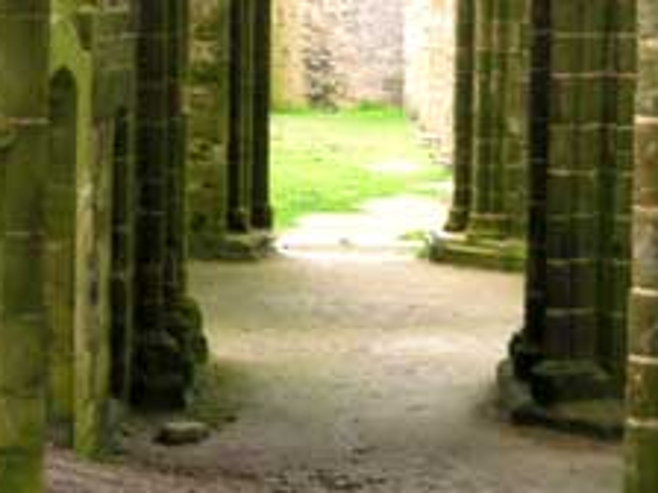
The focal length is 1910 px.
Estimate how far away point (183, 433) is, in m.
9.824
